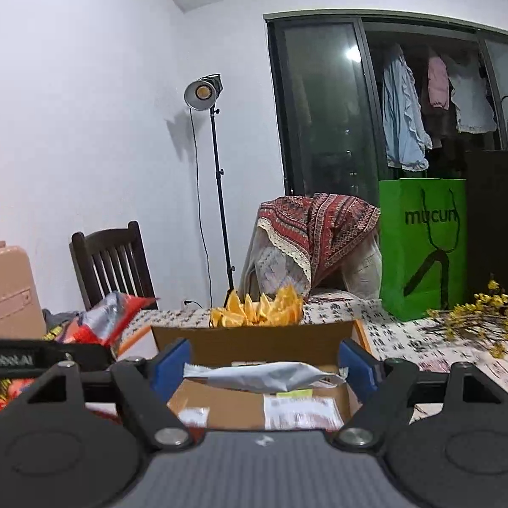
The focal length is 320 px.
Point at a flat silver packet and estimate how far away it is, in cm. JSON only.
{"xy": [260, 377], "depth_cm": 12.8}
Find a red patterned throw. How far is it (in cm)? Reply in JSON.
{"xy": [320, 231], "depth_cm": 114.1}
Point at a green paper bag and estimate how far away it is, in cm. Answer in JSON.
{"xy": [423, 248], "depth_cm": 53.3}
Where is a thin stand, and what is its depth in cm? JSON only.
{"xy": [219, 176], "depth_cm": 173.2}
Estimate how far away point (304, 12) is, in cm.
162.5
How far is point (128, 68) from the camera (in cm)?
116.2
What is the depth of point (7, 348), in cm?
10.9
